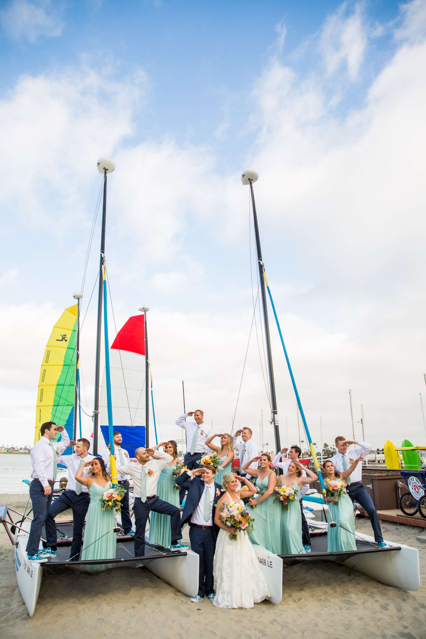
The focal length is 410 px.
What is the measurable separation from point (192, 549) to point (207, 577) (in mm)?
405

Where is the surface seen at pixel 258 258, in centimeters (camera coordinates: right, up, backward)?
(130, 173, -1172)

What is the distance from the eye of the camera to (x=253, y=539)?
21.0ft

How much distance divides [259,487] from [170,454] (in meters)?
1.60

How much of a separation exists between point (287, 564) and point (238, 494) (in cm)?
179

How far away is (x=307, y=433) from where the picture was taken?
8680 millimetres

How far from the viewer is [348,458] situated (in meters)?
6.80

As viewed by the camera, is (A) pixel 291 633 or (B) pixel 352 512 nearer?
(A) pixel 291 633

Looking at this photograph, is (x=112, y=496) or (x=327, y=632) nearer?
(x=327, y=632)

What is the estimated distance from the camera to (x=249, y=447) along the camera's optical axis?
27.4 feet

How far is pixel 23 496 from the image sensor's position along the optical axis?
749 inches

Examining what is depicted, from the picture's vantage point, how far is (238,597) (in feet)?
17.2

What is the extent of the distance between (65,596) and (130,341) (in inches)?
537

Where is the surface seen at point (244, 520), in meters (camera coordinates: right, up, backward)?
(0.41, -2.61, -5.33)

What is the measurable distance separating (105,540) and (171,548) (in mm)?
1015

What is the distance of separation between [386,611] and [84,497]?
443cm

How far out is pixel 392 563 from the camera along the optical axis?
5.97 meters

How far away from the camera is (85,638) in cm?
455

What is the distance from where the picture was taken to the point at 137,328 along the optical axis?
19250mm

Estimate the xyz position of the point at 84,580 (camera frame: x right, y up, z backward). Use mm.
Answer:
(-1972, -4015, -6293)
